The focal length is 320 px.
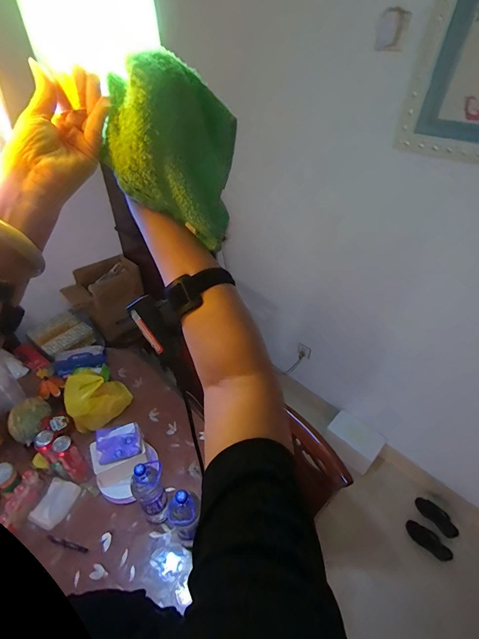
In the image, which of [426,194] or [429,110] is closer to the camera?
[429,110]

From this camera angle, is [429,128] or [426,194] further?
[426,194]

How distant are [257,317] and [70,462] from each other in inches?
52.15

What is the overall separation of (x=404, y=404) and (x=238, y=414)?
183.3cm

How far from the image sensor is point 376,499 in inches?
67.76

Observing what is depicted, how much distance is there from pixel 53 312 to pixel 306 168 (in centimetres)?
152.9

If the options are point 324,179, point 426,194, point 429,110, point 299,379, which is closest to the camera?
point 429,110

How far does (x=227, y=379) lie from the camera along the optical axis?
0.272 meters

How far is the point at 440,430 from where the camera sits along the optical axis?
5.553 feet

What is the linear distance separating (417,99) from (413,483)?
5.977 ft

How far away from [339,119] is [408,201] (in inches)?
19.57

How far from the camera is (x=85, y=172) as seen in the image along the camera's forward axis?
296mm

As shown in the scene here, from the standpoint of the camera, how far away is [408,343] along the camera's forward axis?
171.0 cm

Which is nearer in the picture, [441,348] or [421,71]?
[421,71]

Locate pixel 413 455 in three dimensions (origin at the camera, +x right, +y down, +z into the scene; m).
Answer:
(0.978, 0.764, 1.776)

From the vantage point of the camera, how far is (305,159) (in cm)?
158.1

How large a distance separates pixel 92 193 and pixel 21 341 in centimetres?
88.0

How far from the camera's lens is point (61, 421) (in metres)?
1.188

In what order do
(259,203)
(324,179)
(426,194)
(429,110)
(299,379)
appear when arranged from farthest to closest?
(299,379) → (259,203) → (324,179) → (426,194) → (429,110)

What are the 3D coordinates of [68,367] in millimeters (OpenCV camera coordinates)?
(-759, 211, 1398)

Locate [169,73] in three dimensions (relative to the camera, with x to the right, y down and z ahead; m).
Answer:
(-0.058, -0.205, 0.263)

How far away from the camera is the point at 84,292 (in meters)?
1.705

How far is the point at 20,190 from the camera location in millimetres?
261
